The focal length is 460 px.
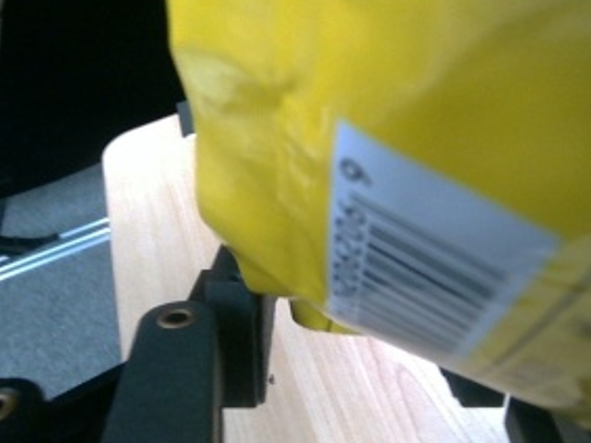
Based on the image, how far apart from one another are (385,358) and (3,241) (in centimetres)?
129.1

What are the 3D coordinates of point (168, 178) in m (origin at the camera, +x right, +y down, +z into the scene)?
(-0.090, -0.030, 0.324)

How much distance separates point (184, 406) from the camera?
0.191ft

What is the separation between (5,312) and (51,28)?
68.5cm

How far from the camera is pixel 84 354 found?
1.016 m

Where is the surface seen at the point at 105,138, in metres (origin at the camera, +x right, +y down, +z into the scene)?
(-0.493, -0.215, 1.192)

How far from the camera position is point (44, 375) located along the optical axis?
1002mm

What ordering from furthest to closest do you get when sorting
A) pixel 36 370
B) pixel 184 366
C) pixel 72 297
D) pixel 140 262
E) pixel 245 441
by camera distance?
pixel 72 297 > pixel 36 370 > pixel 140 262 > pixel 245 441 > pixel 184 366

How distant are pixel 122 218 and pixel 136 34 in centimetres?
83.9

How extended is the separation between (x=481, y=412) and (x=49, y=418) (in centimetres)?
17.6

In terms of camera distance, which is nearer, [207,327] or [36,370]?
[207,327]

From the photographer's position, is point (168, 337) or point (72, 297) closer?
point (168, 337)

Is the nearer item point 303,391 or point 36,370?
point 303,391

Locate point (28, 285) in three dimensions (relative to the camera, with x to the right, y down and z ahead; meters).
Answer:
(-0.684, 0.164, 1.177)

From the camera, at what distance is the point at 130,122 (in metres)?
1.167

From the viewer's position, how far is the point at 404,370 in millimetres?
205

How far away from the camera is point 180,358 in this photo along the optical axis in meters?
0.066

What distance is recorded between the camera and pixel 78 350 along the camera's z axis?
3.370ft

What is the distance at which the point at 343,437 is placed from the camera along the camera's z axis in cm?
19.2

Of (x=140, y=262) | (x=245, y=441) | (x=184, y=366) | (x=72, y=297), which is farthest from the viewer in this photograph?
(x=72, y=297)

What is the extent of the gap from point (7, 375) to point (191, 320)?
1.177 meters

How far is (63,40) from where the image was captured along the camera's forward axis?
0.981m
